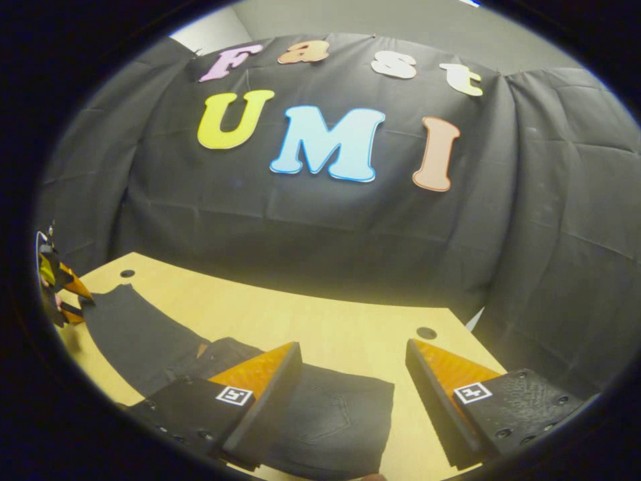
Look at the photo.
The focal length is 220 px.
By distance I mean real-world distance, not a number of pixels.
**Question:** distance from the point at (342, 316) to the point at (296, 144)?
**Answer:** 621 mm

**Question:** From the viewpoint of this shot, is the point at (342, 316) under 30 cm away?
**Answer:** no

